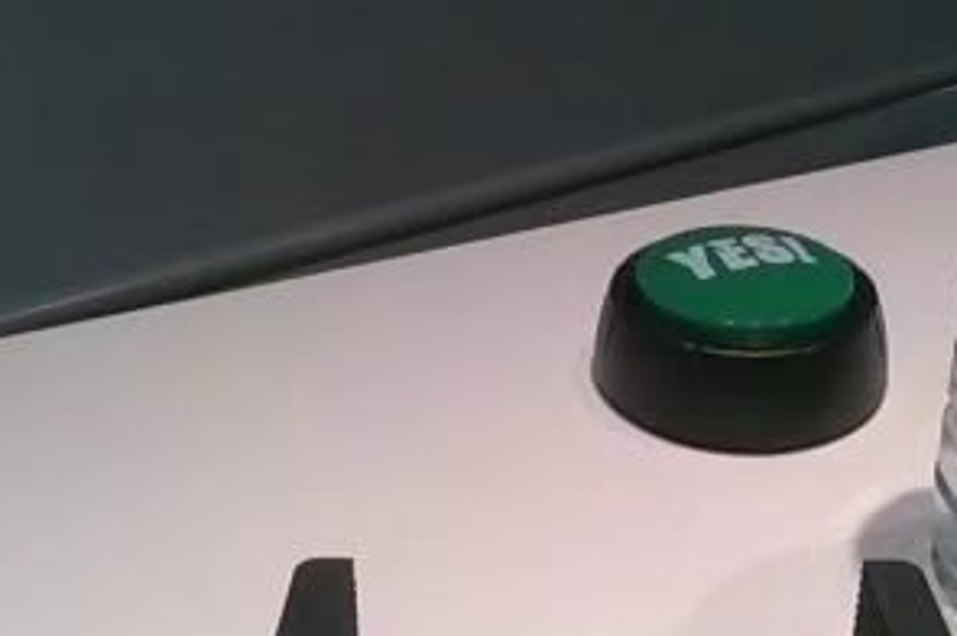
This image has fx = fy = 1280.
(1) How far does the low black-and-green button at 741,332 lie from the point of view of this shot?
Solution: about 33.5 cm
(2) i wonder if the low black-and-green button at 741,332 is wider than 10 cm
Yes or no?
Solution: no
